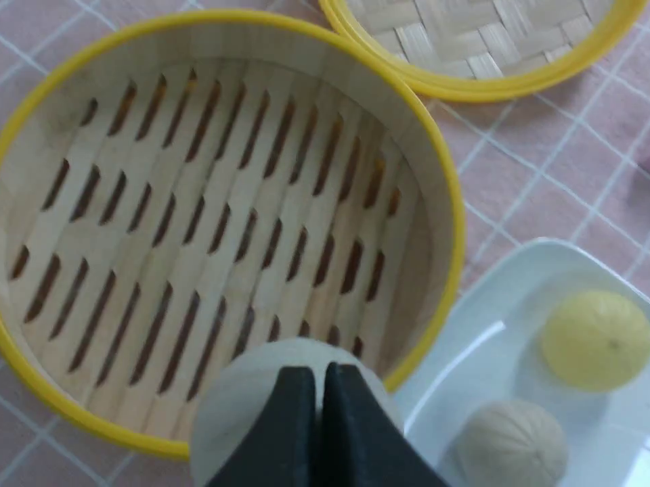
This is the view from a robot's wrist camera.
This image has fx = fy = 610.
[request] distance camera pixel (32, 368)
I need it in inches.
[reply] 9.8 inches.
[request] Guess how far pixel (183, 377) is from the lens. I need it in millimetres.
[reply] Approximately 275 millimetres.
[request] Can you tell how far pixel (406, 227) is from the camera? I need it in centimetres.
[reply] 32.2 centimetres from the camera.
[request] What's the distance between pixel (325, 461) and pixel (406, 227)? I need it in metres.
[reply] Best guess: 0.242 metres.
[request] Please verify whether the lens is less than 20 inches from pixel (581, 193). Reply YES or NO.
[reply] YES
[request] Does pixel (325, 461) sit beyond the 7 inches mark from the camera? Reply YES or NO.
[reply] NO
